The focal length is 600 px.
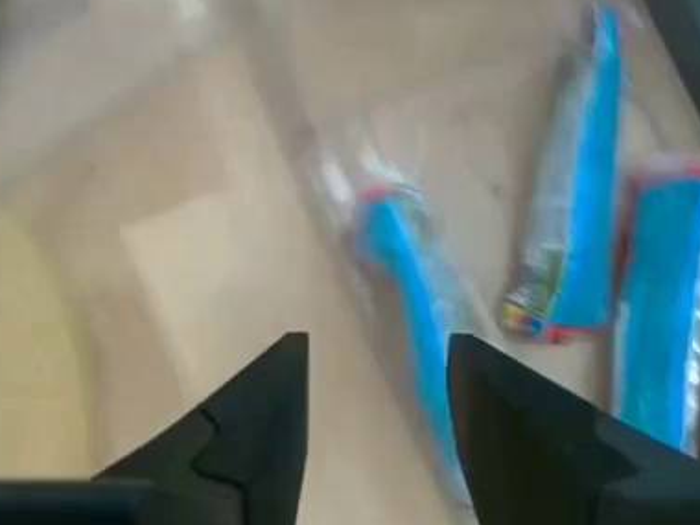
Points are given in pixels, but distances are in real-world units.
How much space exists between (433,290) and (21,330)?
0.156 metres

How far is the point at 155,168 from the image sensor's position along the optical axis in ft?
0.747

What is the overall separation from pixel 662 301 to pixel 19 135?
253mm

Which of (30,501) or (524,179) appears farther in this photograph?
(524,179)

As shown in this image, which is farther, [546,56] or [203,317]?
[546,56]

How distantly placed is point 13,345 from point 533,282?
199 mm

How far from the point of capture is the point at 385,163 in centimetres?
23.8

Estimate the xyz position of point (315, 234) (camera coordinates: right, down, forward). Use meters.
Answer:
(-0.014, -0.011, 0.231)

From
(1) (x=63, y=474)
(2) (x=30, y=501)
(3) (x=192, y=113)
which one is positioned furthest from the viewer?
(3) (x=192, y=113)

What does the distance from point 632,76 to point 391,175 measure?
0.112 m

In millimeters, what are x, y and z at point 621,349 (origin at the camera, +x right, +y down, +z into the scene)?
(105, 34, 235)

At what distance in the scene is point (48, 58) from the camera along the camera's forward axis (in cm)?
22.9

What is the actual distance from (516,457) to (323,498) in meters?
0.155

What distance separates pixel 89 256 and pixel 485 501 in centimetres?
18.1

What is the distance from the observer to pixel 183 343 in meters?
0.220

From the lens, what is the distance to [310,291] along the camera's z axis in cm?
22.8

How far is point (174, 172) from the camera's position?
0.228 metres

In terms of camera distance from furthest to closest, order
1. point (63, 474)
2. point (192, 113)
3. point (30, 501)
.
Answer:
point (192, 113) → point (63, 474) → point (30, 501)

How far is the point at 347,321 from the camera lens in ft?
0.749

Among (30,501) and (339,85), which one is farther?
(339,85)

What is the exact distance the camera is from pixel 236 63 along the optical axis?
0.777 ft

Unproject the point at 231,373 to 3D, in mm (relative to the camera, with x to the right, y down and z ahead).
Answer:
(-45, 42, 221)

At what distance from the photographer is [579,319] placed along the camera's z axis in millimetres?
236
